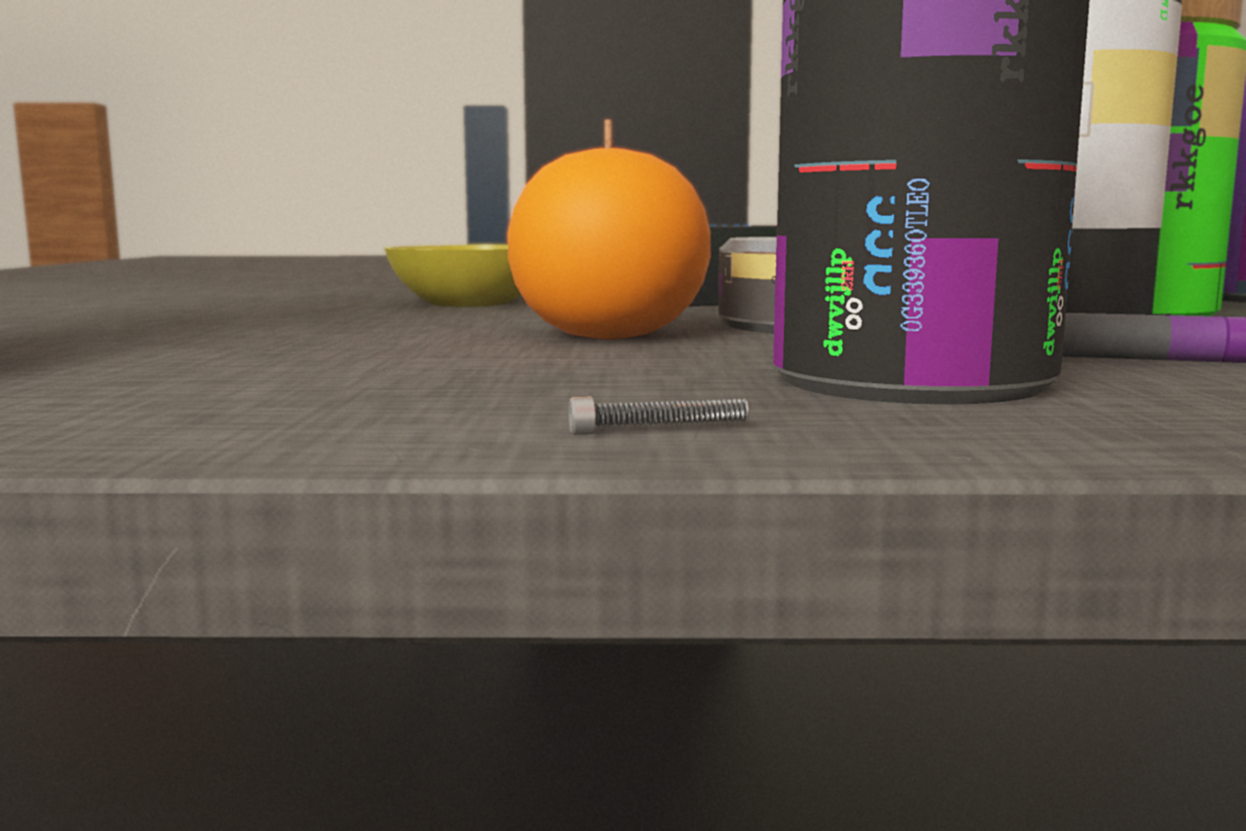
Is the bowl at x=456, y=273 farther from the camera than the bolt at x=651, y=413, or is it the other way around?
The bowl
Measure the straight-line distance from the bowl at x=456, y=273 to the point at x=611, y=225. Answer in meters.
About 0.171 m
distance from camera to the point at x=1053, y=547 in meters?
About 0.179 m
